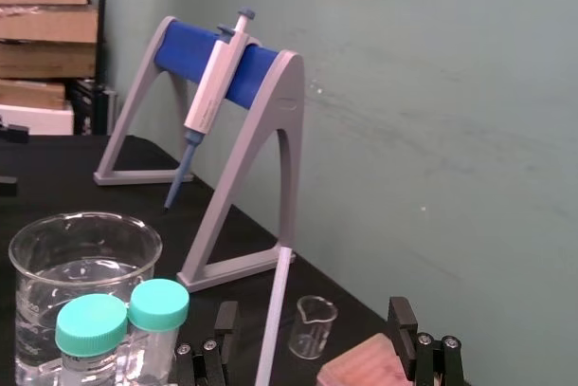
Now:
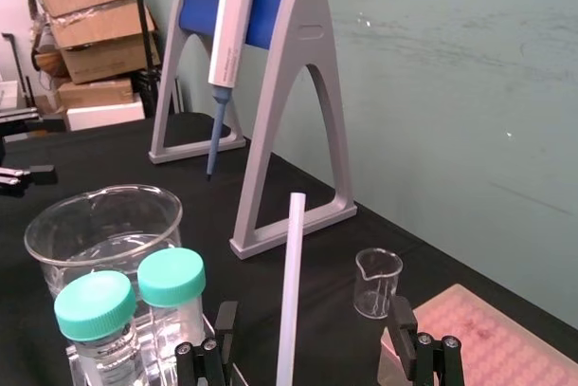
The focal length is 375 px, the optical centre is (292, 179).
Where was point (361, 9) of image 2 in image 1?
[315, 77]
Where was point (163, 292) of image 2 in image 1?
[154, 318]
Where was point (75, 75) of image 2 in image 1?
[0, 68]
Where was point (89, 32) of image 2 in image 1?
[29, 29]
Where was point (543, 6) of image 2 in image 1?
[459, 113]
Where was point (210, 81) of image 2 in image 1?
[187, 124]
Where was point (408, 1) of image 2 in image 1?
[357, 81]
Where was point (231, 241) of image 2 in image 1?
[179, 274]
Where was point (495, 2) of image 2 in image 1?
[425, 100]
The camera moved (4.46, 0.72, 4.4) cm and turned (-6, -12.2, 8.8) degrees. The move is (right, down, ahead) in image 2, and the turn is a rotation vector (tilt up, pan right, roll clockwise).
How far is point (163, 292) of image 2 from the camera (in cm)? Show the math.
Same point in image 1: (154, 318)
Lens distortion: small
With the camera's turn undone = (154, 318) rotated by (6, 12.2, -8.8) degrees = (260, 281)
Disparity in x = 260 - 163 = 97 px
Pixels from centre = 260 - 292 = -32 px
Depth = (focal length * move right - pixels from centre * move ahead) / disparity = (375 * 4.46 - (-32) * 4.4) / 97 = (1672.5 - (-140.8)) / 97 = 1813.3 / 97 = 18.7 cm
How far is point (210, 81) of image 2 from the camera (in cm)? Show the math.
Same point in image 1: (187, 124)
Lens distortion: small
With the camera's turn undone = (187, 124) rotated by (6, 12.2, -8.8) degrees = (258, 97)
Disparity in x = 258 - 210 = 48 px
Pixels from centre = 258 - 292 = -34 px
Depth = (focal length * move right - pixels from centre * move ahead) / disparity = (375 * 4.46 - (-34) * 4.4) / 48 = (1672.5 - (-149.6)) / 48 = 1822.1 / 48 = 38.0 cm
